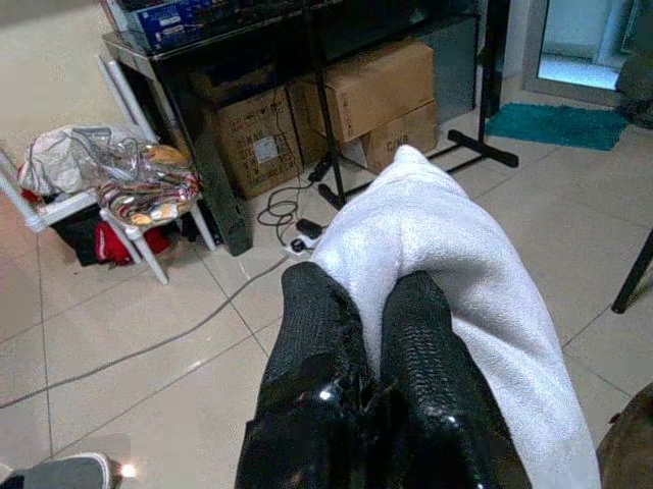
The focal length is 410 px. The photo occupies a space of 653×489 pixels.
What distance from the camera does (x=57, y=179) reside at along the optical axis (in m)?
1.428

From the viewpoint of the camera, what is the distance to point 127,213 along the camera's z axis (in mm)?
1219

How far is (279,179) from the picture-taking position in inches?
66.41

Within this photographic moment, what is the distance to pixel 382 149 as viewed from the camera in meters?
1.566

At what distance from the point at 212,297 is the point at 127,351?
0.924ft

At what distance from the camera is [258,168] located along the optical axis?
5.314 ft

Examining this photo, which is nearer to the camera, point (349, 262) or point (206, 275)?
point (349, 262)

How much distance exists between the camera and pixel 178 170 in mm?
1240

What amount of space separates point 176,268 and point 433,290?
146.3 centimetres

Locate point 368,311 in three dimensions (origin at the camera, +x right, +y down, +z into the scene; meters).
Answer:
(0.007, 0.013, 0.077)

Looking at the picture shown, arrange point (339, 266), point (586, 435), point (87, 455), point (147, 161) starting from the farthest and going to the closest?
point (147, 161), point (87, 455), point (586, 435), point (339, 266)

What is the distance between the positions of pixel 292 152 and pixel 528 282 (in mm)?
1608

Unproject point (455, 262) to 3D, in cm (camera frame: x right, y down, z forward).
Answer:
(2.8, 0.5, 9.1)

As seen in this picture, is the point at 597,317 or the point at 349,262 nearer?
the point at 349,262

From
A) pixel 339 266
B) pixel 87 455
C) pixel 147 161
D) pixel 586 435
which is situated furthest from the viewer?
pixel 147 161

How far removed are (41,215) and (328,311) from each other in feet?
5.366

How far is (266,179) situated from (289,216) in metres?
0.222

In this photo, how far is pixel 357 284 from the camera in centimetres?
7.9

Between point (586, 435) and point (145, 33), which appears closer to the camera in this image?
point (586, 435)

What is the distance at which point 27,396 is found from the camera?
45.07 inches

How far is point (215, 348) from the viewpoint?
1.143m

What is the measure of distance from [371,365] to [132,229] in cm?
131.6

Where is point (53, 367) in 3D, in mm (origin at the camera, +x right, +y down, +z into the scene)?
(-803, 371, 1205)
